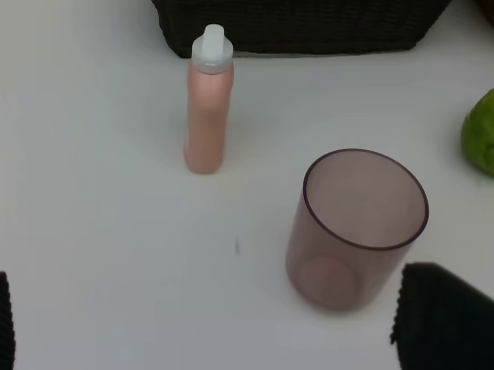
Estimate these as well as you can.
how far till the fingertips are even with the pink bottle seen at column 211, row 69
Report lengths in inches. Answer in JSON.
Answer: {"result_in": 11}
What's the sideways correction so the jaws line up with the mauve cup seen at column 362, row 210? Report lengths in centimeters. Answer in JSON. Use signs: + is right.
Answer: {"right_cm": 11}
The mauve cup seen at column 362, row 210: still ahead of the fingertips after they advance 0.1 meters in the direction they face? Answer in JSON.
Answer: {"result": true}
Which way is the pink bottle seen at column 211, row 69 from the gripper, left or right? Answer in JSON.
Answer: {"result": "right"}
